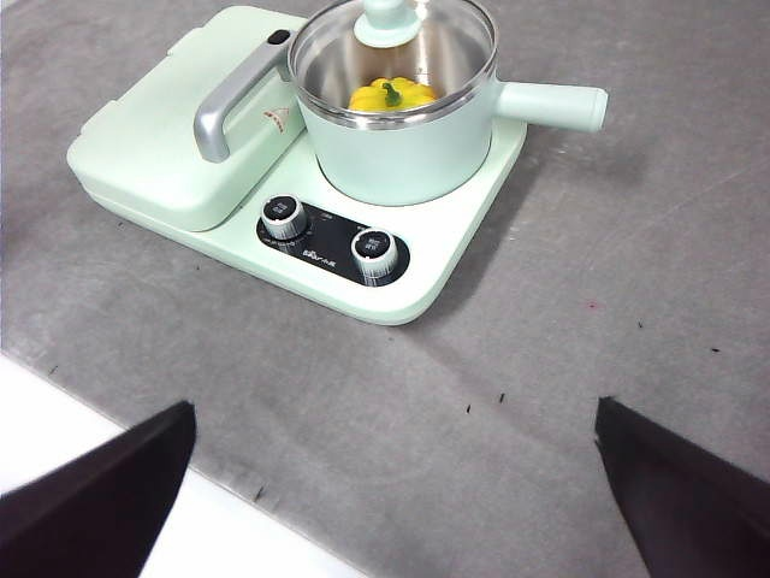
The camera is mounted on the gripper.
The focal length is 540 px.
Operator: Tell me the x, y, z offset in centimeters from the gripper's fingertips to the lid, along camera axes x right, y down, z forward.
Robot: -0.4, -20.7, 26.1
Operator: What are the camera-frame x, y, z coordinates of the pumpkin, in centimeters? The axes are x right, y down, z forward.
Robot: -0.5, -15.0, 43.1
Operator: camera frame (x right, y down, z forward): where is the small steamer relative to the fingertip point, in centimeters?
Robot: 0.5, -13.3, 26.3
